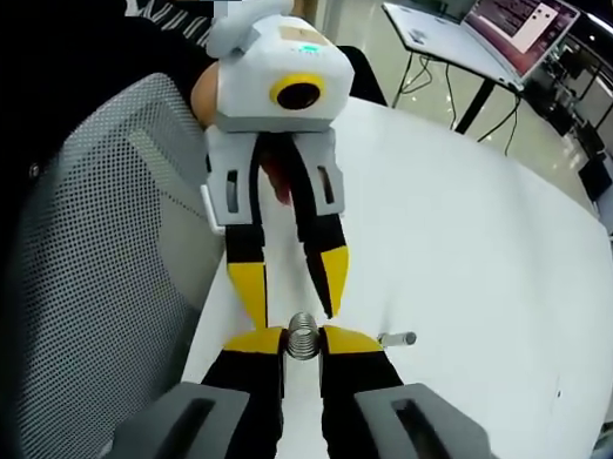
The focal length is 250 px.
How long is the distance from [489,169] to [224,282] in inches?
18.88

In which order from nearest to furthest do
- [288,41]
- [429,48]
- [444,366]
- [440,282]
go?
[288,41] → [444,366] → [440,282] → [429,48]

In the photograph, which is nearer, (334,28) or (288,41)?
(288,41)

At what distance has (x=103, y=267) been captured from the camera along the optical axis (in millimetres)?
144

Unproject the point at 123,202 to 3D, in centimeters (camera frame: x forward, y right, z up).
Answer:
(15.6, -14.3, 2.0)

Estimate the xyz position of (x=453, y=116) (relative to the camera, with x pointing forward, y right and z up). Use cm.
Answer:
(164.0, 123.1, 91.0)

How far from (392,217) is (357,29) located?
3.058 meters

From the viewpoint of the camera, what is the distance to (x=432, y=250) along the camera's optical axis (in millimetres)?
281

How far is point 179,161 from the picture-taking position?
0.644 ft

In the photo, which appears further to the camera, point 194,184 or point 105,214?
point 194,184

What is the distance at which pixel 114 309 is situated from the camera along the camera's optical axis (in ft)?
0.505

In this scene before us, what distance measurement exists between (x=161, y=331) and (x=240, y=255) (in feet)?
0.506

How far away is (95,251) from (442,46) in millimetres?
547

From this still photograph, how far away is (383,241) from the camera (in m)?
0.279

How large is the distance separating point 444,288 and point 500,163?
339 mm

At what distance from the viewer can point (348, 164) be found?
1.073ft

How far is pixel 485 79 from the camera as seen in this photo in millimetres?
299

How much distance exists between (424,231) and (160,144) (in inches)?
12.01

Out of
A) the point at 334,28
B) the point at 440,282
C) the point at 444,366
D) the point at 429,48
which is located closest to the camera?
the point at 444,366

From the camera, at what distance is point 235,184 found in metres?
0.139

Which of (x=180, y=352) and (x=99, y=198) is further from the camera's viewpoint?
(x=180, y=352)

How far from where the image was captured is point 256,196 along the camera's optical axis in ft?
0.499

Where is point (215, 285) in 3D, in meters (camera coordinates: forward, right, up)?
(0.237, -0.092, -0.058)
